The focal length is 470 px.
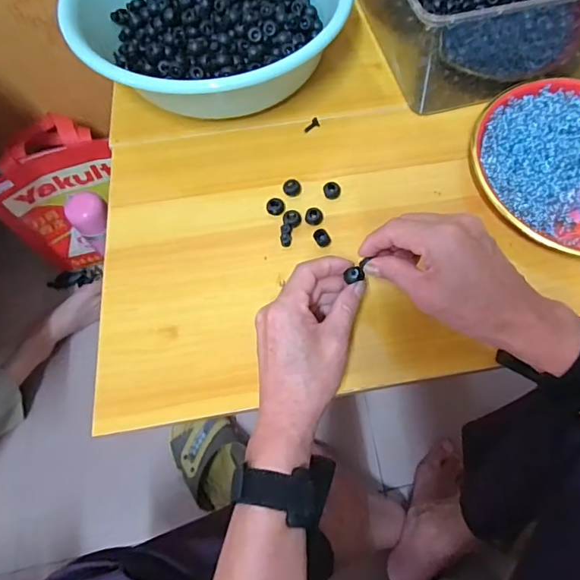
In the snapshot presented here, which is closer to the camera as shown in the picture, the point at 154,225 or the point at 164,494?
the point at 154,225

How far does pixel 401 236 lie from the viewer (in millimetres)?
332

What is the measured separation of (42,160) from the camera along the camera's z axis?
765 millimetres

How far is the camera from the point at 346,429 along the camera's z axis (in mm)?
851

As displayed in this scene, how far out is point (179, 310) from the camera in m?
0.446

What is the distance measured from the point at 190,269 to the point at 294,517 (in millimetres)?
230

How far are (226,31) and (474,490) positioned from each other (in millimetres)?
623

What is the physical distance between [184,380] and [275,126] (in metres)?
0.286

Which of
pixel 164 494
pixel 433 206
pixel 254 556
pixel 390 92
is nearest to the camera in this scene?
pixel 254 556

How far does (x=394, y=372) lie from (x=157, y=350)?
0.206 meters

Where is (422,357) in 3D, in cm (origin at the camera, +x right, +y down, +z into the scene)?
(11.7, 5.8, 41.4)

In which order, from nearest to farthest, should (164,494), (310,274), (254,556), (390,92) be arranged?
(254,556)
(310,274)
(390,92)
(164,494)

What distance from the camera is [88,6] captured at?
0.481 meters

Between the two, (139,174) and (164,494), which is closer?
(139,174)

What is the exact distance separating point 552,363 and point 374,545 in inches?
19.59

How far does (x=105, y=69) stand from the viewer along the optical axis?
0.440 meters

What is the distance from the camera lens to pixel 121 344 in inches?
17.09

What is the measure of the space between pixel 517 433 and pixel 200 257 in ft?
1.393

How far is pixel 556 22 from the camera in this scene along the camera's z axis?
0.455m

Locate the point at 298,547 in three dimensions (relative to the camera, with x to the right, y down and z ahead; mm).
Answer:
(8, 166, 334)

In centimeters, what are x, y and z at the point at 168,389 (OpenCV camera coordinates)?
(-10.0, 8.1, 42.9)

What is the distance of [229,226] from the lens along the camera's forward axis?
471 mm

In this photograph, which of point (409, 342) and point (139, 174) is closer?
point (409, 342)
